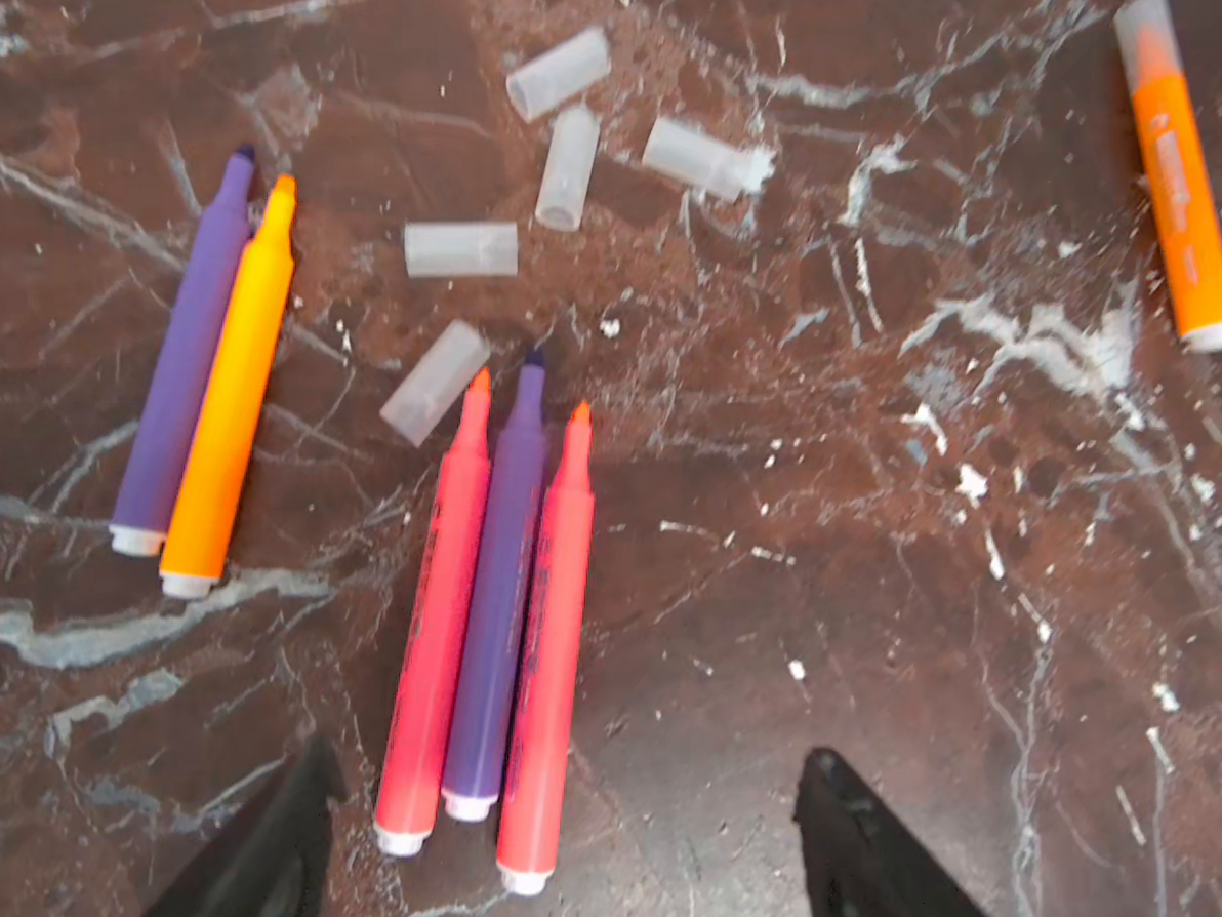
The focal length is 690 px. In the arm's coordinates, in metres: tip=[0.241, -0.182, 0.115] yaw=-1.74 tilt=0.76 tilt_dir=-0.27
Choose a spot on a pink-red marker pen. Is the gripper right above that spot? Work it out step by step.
Pink-red marker pen: at (541, 727)
Going straight down, the gripper lands at: (521, 710)
Offset right in the picture ≈ 0.006 m
Offset up in the picture ≈ -0.004 m
Picture right, in the arm's axes = (cos(yaw), sin(yaw)) = (cos(-1.74), sin(-1.74)) = (-0.168, -0.986)
Picture up, in the arm's axes = (-sin(yaw), cos(yaw)) = (0.986, -0.168)
Move = offset right × picture right + offset up × picture up = 0.006 × (-0.168, -0.986) + (-0.004) × (0.986, -0.168) = (-0.005, -0.005) m
New position = tip + move = (0.241, -0.182) + (-0.005, -0.005) = (0.236, -0.187) m
Length of the move = √((-0.005)² + (-0.005)²) = 0.007 m
Lined up (within 0.02 m)? 0.007 < 0.02, so yes
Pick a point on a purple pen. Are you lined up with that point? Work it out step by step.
Purple pen: at (159, 454)
Going straight down, the gripper lands at: (521, 710)
Offset right in the picture ≈ -0.102 m
Offset up in the picture ≈ 0.065 m
Picture right, in the arm's axes = (cos(yaw), sin(yaw)) = (cos(-1.74), sin(-1.74)) = (-0.168, -0.986)
Picture up, in the arm's axes = (-sin(yaw), cos(yaw)) = (0.986, -0.168)
Move = offset right × picture right + offset up × picture up = -0.102 × (-0.168, -0.986) + 0.065 × (0.986, -0.168) = (0.081, 0.090) m
New position = tip + move = (0.241, -0.182) + (0.081, 0.090) = (0.322, -0.092) m
Length of the move = √(0.081² + 0.090²) = 0.121 m
Lined up (within 0.02 m)? 0.121 ≥ 0.02, so no
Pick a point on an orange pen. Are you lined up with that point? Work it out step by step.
Orange pen: at (1156, 78)
Going straight down, the gripper lands at: (521, 710)
Offset right in the picture ≈ 0.240 m
Offset up in the picture ≈ 0.203 m
Picture right, in the arm's axes = (cos(yaw), sin(yaw)) = (cos(-1.74), sin(-1.74)) = (-0.168, -0.986)
Picture up, in the arm's axes = (-sin(yaw), cos(yaw)) = (0.986, -0.168)
Move = offset right × picture right + offset up × picture up = 0.240 × (-0.168, -0.986) + 0.203 × (0.986, -0.168) = (0.160, -0.271) m
New position = tip + move = (0.241, -0.182) + (0.160, -0.271) = (0.401, -0.453) m
Length of the move = √(0.160² + (-0.271)²) = 0.315 m
Lined up (within 0.02 m)? 0.315 ≥ 0.02, so no
